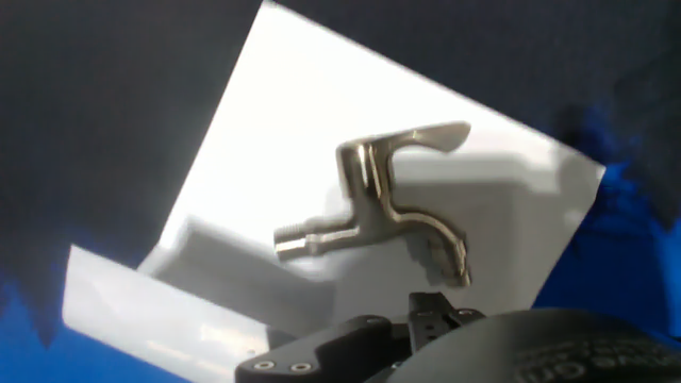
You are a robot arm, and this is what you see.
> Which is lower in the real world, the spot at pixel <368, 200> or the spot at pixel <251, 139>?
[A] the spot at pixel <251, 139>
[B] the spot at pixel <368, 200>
A
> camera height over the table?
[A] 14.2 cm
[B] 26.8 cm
B
